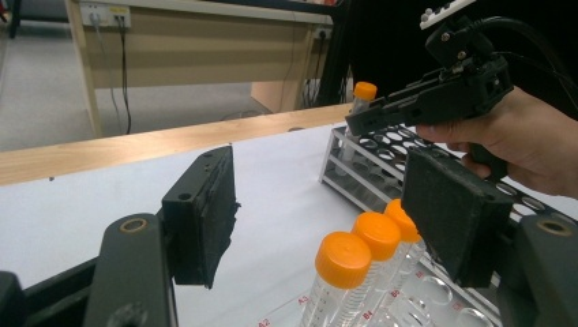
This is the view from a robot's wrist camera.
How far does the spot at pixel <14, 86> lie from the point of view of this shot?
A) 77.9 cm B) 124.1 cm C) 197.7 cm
C) 197.7 cm
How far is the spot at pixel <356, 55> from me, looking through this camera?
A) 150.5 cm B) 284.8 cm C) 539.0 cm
A) 150.5 cm
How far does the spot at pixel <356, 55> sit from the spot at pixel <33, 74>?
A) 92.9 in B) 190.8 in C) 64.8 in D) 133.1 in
A) 92.9 in
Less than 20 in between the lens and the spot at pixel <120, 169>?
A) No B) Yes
B) Yes
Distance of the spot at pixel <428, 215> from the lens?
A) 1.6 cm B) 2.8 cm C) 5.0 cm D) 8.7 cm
D) 8.7 cm
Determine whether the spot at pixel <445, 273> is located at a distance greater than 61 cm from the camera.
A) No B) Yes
A) No
